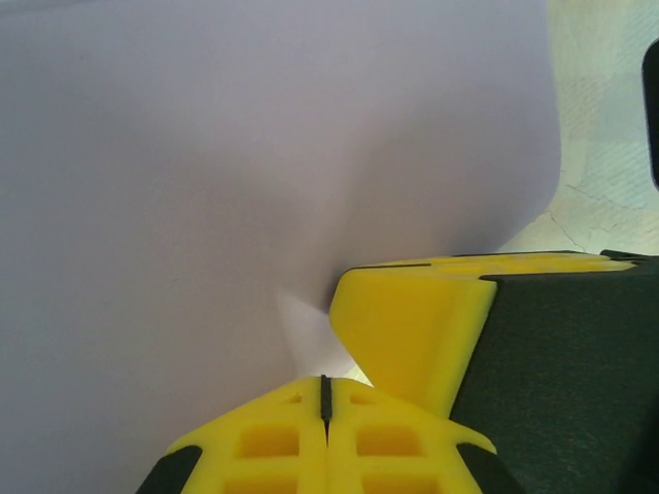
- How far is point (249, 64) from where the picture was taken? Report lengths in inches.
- 3.0 inches.
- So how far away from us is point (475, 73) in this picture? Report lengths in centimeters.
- 11.9 centimeters.
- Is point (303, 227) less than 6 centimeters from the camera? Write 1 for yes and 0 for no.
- 0
